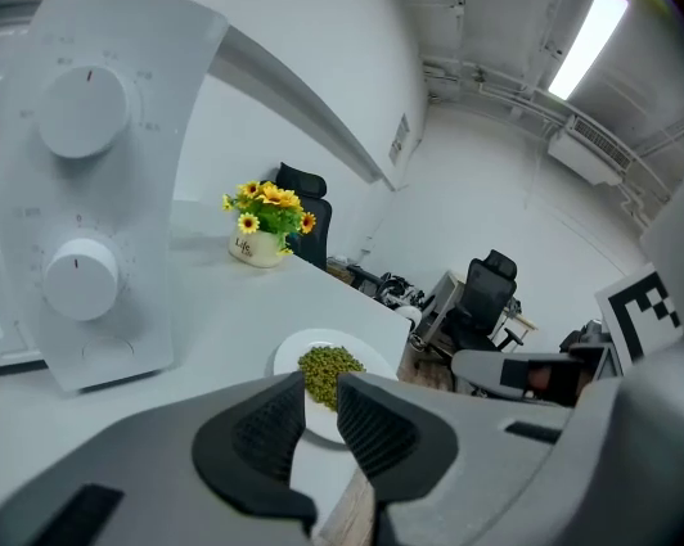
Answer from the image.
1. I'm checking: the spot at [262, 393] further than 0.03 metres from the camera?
yep
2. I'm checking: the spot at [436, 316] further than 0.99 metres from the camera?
yep
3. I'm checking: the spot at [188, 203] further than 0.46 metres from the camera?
yep
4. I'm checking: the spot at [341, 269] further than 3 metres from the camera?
nope
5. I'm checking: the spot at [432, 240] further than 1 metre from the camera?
yep
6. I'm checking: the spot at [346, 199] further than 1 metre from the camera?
yep
